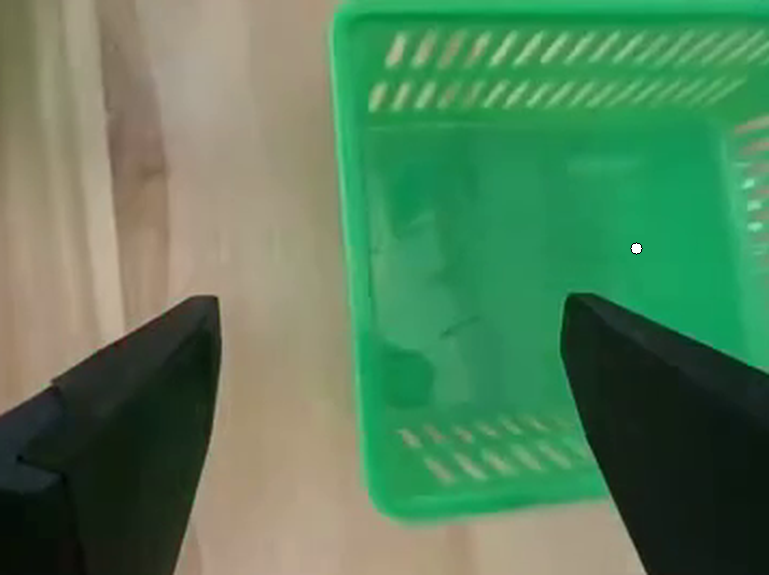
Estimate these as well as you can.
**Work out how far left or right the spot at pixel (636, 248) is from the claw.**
Right 0.090 m

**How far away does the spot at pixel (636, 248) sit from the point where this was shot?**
0.235 m

